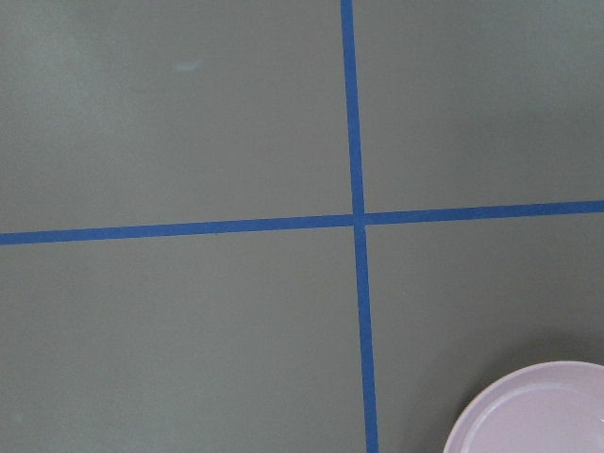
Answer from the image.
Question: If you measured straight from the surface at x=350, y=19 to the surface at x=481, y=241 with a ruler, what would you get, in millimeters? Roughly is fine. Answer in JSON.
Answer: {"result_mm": 219}

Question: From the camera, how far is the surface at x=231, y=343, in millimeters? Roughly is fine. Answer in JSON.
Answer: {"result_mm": 376}

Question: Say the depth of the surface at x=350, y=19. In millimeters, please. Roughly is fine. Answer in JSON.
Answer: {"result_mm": 374}

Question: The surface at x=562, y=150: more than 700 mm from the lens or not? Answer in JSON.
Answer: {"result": false}

